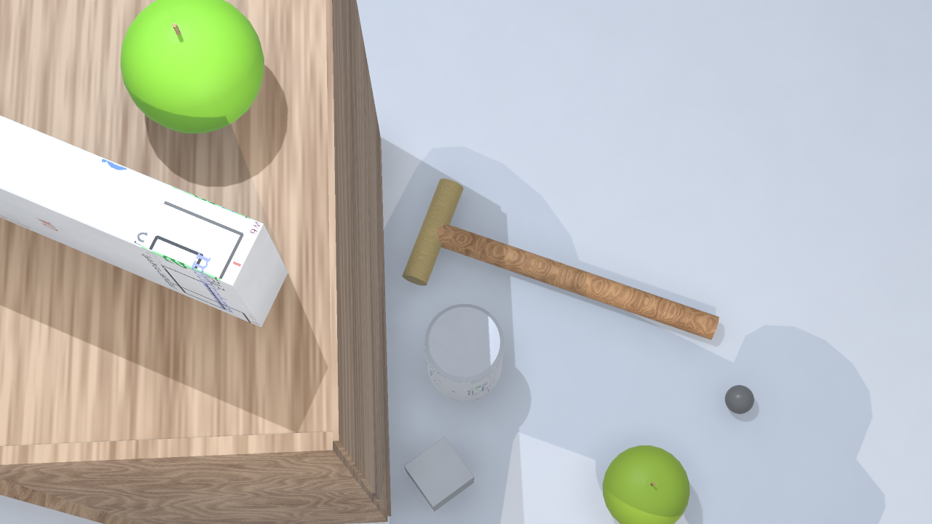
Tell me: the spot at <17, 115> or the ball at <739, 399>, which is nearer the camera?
spot at <17, 115>

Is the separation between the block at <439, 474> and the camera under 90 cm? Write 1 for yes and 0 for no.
0

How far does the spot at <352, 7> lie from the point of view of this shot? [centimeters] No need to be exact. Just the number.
96

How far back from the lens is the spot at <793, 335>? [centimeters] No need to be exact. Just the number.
125

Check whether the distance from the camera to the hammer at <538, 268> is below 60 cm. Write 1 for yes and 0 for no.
0

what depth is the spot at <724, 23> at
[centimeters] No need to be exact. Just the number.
134

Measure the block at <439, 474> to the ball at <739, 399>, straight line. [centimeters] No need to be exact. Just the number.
30

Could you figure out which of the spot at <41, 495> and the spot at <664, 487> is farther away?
spot at <664, 487>

